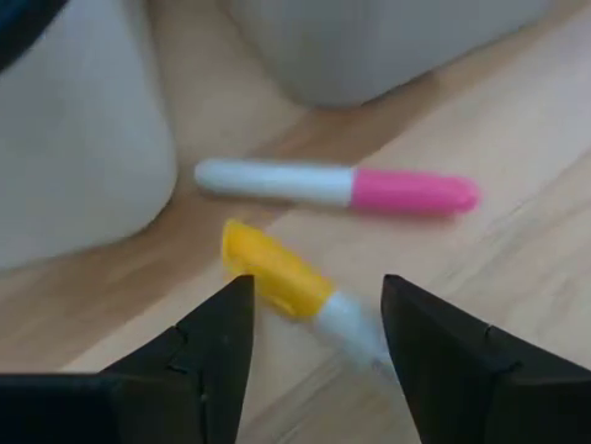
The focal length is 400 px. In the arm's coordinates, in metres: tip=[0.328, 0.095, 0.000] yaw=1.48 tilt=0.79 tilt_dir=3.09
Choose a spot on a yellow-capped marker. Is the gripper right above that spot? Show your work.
Yellow-capped marker: pixel (288, 281)
Where the gripper would land: (320, 301)
Offset right in the picture: about -0.010 m
Offset up in the picture: about 0.005 m
Picture right, in the arm's axes = (cos(yaw), sin(yaw)) = (cos(1.48), sin(1.48)) = (0.091, 0.996)
Picture up, in the arm's axes = (-sin(yaw), cos(yaw)) = (-0.996, 0.091)
Move = offset right * picture right + offset up * picture up = -0.010 * (0.091, 0.996) + 0.005 * (-0.996, 0.091) = (-0.006, -0.010) m
Target = tip + move = (0.328, 0.095) + (-0.006, -0.010) = (0.322, 0.085) m
Length of the move = sqrt((-0.006)^2 + (-0.010)^2) = 0.012 m
Lined up (within 0.02 m)? 0.012 < 0.02, so yes
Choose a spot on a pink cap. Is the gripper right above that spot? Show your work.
Pink cap: pixel (415, 191)
Where the gripper would land: (320, 301)
Offset right in the picture: about 0.030 m
Offset up in the picture: about 0.033 m
Picture right, in the arm's axes = (cos(yaw), sin(yaw)) = (cos(1.48), sin(1.48)) = (0.091, 0.996)
Picture up, in the arm's axes = (-sin(yaw), cos(yaw)) = (-0.996, 0.091)
Move = offset right * picture right + offset up * picture up = 0.030 * (0.091, 0.996) + 0.033 * (-0.996, 0.091) = (-0.030, 0.033) m
Target = tip + move = (0.328, 0.095) + (-0.030, 0.033) = (0.298, 0.128) m
Length of the move = sqrt((-0.030)^2 + 0.033^2) = 0.045 m
Lined up (within 0.02 m)? 0.045 >= 0.02, so no
